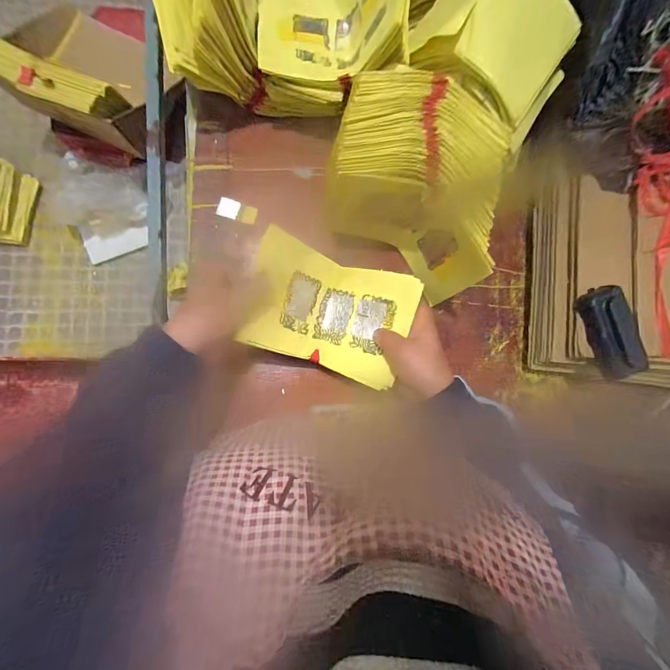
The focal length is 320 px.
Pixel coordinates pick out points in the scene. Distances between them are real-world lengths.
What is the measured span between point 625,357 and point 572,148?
0.835 ft

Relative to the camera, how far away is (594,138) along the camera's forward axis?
367mm

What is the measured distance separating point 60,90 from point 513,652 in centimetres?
77.3

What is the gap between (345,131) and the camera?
312 millimetres

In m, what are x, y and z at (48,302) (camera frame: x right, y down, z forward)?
(-0.578, -0.065, 0.640)

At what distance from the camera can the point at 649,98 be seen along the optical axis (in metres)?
0.37

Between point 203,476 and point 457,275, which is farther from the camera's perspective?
point 457,275

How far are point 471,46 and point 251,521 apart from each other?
0.47 meters

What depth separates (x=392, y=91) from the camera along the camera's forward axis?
327 millimetres

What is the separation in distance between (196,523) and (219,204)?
0.39 metres

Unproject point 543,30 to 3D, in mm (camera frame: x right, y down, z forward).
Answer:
(228, -332, 346)

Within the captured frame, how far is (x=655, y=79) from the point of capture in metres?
0.36

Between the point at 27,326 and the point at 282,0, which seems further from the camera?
the point at 27,326

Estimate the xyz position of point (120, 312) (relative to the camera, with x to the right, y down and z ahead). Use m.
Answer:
(-0.432, -0.045, 0.638)

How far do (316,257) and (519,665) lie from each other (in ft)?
1.16

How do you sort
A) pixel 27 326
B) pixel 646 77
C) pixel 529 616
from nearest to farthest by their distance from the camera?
pixel 529 616
pixel 646 77
pixel 27 326

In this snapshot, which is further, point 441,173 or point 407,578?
point 441,173

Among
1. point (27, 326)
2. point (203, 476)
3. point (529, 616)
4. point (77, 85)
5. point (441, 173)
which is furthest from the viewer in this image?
point (27, 326)

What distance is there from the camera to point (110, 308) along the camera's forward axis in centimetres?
63.9

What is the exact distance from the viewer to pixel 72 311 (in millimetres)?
639

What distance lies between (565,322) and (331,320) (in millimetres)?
293

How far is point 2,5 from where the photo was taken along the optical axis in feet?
2.19

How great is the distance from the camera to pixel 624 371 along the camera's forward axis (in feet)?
1.20
